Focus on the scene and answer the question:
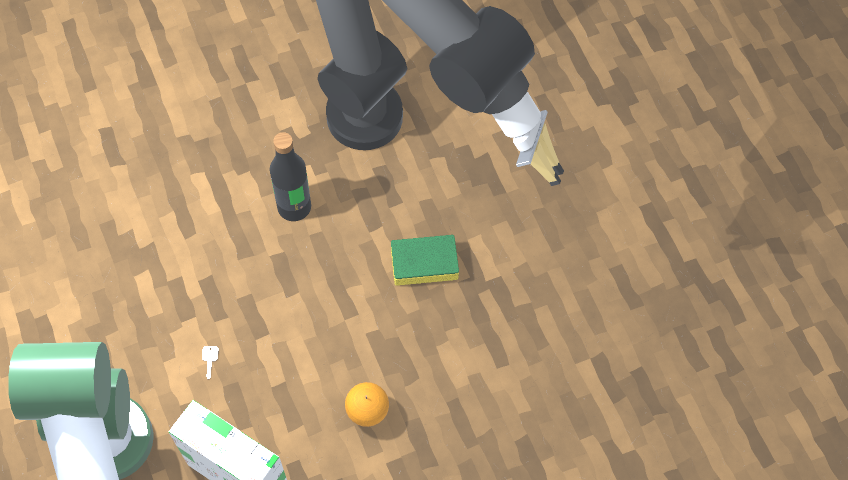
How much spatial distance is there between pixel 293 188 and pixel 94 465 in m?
0.581

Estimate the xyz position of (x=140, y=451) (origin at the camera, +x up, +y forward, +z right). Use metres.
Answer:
(-0.333, 1.955, -0.447)

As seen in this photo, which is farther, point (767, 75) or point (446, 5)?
point (767, 75)

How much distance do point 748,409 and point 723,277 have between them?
0.776 ft

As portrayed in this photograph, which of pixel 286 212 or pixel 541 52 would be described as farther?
pixel 541 52

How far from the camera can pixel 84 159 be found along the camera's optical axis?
2.216 m

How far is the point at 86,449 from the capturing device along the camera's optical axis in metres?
1.699

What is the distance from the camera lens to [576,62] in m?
2.321

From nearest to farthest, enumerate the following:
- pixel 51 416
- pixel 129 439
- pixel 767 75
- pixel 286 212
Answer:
pixel 51 416
pixel 129 439
pixel 286 212
pixel 767 75

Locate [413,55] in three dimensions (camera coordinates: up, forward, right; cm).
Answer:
(34.5, 232.1, -2.0)

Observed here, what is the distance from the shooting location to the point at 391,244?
2117 mm

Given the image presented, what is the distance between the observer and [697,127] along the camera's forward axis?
7.430 ft

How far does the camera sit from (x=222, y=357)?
2.061m

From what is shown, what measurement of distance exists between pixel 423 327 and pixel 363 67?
44.5 centimetres

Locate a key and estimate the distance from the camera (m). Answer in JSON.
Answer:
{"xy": [209, 357], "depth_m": 2.057}

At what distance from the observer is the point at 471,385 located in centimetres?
204.7

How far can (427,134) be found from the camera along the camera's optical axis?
2249 millimetres

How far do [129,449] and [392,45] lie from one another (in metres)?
0.789
